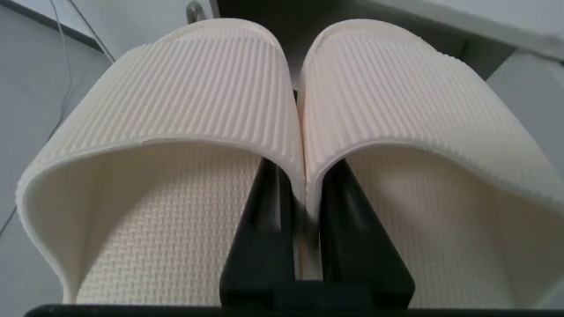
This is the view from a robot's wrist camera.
1. Distance from camera to pixel (45, 100): does it exceed 0.95 meters? (Y/N)
Y.
2. What is the depth value of pixel (46, 106)? No need to be exact.
The estimated depth of pixel (46, 106) from the camera is 1.3 meters.
3. From this vantage point, how far off is pixel (59, 104)? No need to be exact.
The camera depth at pixel (59, 104) is 1.2 meters.
